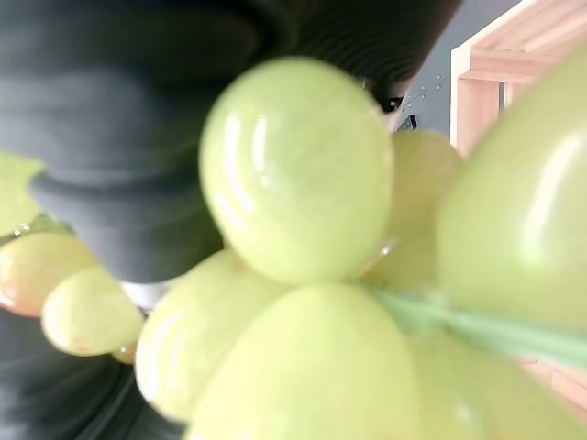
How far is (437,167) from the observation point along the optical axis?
83mm

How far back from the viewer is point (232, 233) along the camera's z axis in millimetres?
68

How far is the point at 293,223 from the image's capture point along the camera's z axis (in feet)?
0.206

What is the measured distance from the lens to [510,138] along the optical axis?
6.0cm

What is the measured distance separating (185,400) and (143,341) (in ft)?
0.059

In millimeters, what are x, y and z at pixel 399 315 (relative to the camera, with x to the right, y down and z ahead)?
(28, 19, 67)

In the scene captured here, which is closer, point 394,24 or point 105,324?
point 394,24

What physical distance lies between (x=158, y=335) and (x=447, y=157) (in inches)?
3.66

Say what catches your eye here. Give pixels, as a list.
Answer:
- dark cover (120, 137)

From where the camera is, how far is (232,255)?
79 mm

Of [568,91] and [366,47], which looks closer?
[568,91]

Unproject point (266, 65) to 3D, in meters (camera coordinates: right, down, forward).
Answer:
(-0.003, -0.036, 0.062)

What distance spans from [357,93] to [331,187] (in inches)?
0.80

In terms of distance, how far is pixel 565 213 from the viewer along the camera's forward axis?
5.1 centimetres

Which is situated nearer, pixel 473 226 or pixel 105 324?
pixel 473 226

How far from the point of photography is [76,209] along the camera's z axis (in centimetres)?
6.7

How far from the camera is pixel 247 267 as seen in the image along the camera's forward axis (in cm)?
7.5

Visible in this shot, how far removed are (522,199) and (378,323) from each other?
37 millimetres
